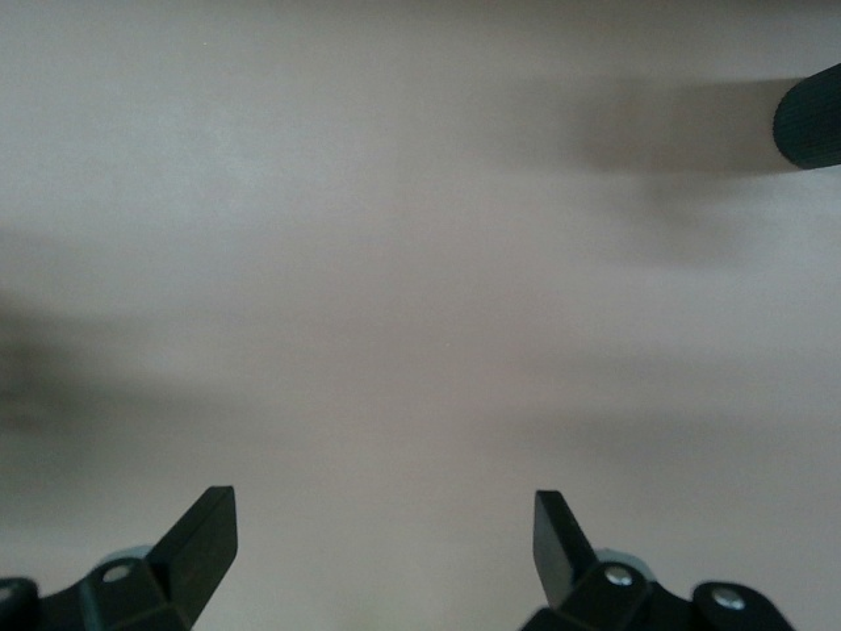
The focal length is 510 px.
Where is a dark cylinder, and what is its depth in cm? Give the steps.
Pixel: (807, 118)
Edge pixels: (806, 78), (806, 168)
Size in the image = 168 − 78 = 90 px
True size ≈ 8.9 cm
Depth = focal length × true size / size in the image = 510 × 8.9 / 90 = 50.4 cm
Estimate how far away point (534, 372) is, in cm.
59.2
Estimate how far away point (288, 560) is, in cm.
64.1
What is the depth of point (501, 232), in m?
0.566
